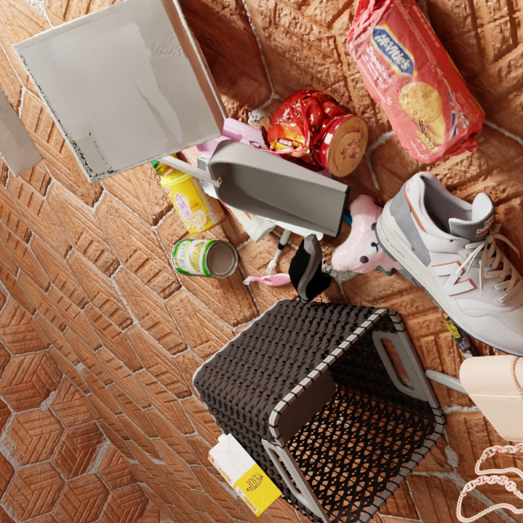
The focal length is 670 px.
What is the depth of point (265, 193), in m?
0.794
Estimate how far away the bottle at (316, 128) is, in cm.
75.7
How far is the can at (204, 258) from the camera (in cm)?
117.2
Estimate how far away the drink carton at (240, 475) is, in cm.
99.2
